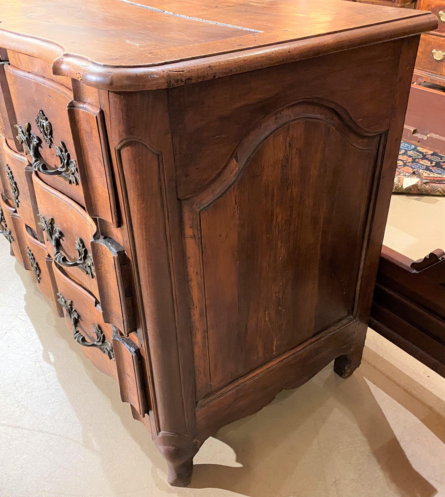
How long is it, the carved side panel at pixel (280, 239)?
2.1 ft

